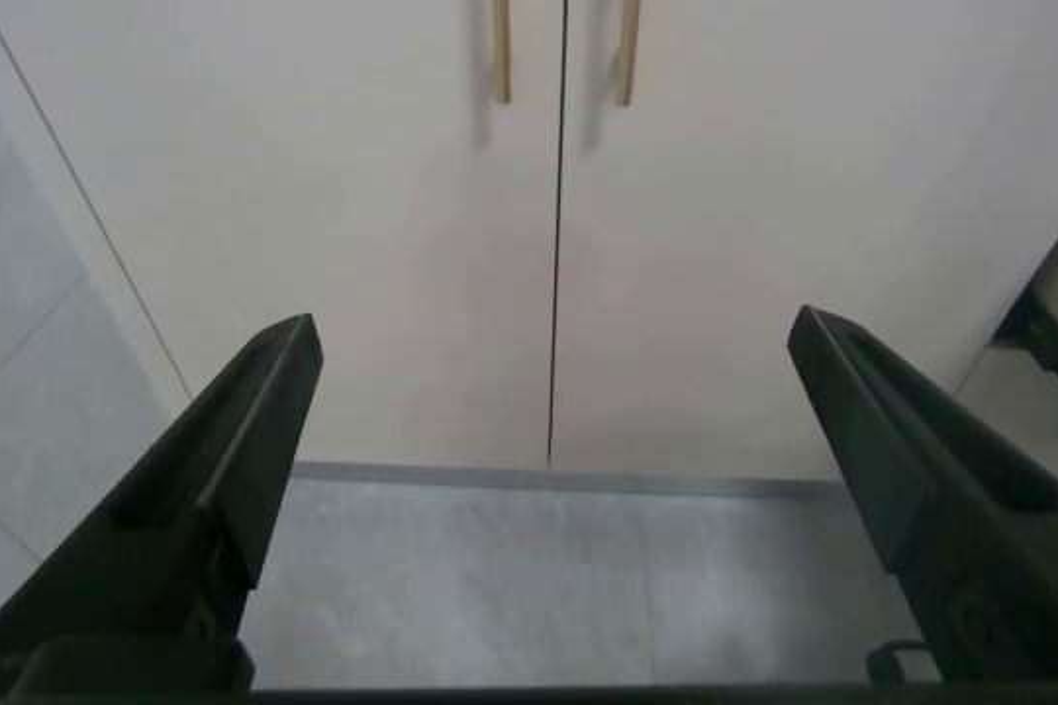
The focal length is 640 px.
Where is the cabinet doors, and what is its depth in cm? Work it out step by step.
Position in the image: (770, 234)
Edges: (563, 239), (1055, 239)
Apparent size = 1055 − 563 = 492 px
Actual size ≈ 39.1 cm
Depth = focal length × actual size ÷ apparent size = 640 × 39.1 ÷ 492 = 50.9 cm
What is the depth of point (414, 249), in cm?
54.0
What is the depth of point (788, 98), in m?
0.436
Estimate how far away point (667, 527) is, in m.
0.799
